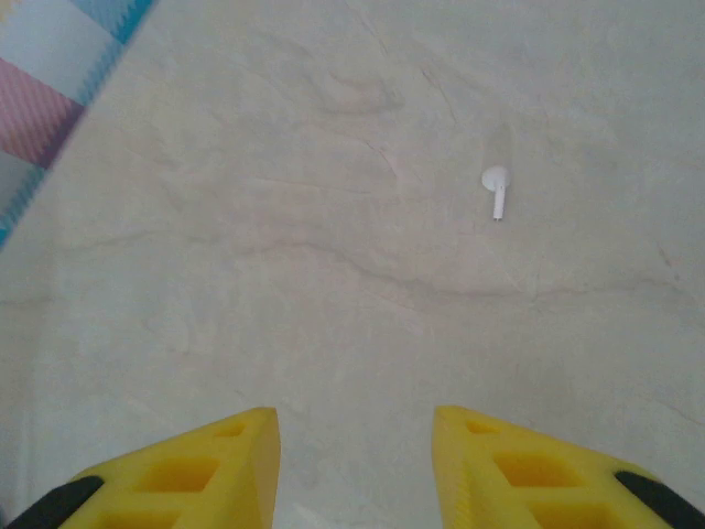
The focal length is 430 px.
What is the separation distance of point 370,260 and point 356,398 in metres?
0.090

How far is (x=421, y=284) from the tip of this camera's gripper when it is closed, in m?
0.189

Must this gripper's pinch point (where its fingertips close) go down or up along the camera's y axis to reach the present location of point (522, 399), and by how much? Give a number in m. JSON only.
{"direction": "down", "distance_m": 0.039}

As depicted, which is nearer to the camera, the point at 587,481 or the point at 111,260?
the point at 587,481

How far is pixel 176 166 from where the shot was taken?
1.263 ft

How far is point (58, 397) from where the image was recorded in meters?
0.381

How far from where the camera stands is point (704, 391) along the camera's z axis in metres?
0.209

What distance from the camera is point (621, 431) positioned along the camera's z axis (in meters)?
0.218

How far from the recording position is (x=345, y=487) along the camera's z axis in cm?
26.6

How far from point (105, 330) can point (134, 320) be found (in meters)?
0.036

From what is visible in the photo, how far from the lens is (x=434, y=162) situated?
0.290 metres

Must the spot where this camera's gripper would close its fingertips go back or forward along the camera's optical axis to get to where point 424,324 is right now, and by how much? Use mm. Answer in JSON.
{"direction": "forward", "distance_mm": 176}

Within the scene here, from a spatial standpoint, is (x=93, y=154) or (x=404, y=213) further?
(x=93, y=154)

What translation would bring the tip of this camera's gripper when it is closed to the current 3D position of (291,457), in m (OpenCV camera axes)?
(-0.038, 0.091, 0.191)

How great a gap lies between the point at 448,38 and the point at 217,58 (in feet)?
0.700

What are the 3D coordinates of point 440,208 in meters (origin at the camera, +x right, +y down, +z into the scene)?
(0.060, -0.037, 0.281)

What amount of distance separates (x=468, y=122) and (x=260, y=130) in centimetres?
16.8

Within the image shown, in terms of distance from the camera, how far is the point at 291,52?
1.187 feet

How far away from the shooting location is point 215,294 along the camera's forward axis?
0.337 metres

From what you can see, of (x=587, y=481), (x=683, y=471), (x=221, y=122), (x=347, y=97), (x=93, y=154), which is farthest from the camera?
(x=93, y=154)

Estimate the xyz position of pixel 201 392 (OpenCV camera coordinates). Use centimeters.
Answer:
(-10.9, 9.5, 32.2)

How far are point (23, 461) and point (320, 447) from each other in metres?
0.293

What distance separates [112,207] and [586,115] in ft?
1.302

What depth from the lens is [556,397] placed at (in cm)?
23.2

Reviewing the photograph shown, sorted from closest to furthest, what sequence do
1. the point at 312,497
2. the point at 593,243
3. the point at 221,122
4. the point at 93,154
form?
the point at 593,243 < the point at 312,497 < the point at 221,122 < the point at 93,154

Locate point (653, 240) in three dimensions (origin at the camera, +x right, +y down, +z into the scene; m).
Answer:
(0.165, -0.014, 0.230)

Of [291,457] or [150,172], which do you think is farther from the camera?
[150,172]
